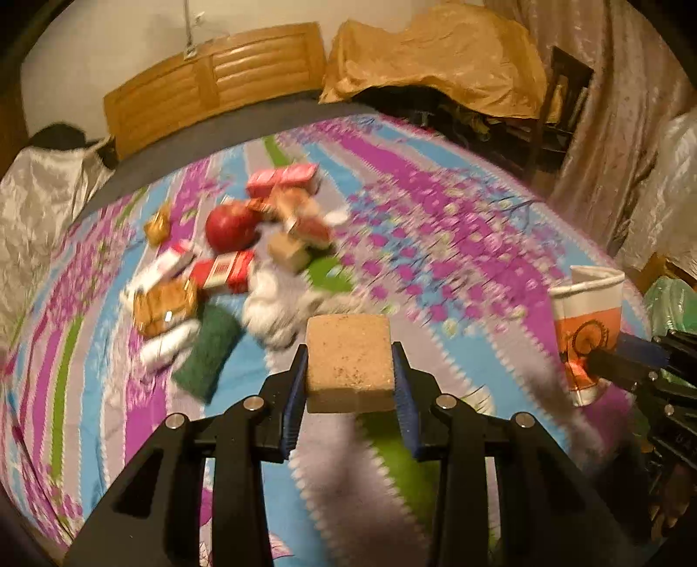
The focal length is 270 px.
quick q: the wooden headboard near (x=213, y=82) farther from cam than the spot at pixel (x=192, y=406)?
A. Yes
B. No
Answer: A
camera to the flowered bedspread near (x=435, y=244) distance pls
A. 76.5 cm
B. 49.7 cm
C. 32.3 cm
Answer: C
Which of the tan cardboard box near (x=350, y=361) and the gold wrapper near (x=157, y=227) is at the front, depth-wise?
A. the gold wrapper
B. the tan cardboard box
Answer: B
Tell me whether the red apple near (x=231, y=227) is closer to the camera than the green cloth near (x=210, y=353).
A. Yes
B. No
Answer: B
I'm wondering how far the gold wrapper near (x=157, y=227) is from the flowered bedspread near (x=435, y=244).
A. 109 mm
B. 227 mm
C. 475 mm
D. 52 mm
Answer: C
